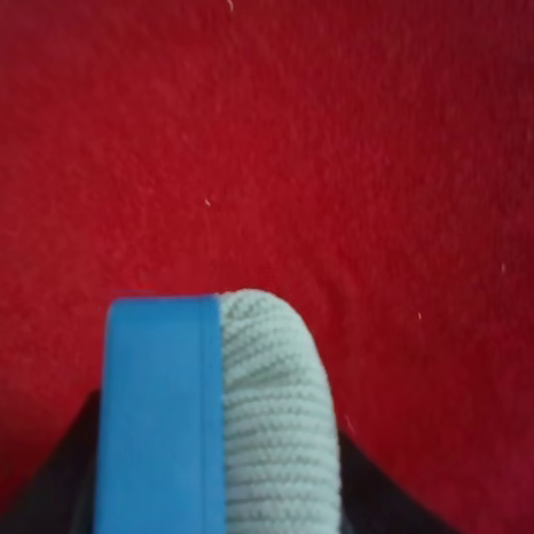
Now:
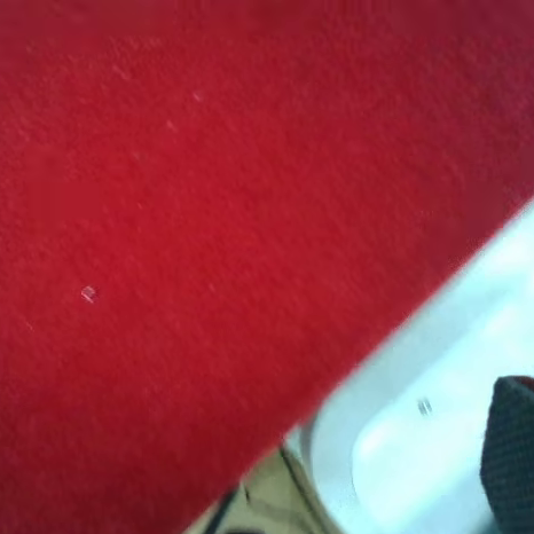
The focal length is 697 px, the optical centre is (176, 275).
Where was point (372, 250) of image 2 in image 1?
out of view
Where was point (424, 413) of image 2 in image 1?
out of view
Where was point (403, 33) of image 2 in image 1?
out of view
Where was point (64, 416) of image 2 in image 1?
out of view
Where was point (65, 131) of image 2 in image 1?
out of view
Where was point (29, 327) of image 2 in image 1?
out of view
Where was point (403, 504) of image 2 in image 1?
out of view
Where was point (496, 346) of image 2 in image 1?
out of view
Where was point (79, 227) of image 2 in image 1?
out of view
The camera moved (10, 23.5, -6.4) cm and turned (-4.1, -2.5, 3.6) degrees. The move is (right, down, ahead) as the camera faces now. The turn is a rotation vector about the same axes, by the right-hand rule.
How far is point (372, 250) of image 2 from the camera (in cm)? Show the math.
Same point in image 1: out of view, so can't triangulate
Depth by eye ≈ 32.6 cm
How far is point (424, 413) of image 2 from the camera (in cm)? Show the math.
Same point in image 1: out of view, so can't triangulate
Depth by eye ≈ 46.3 cm
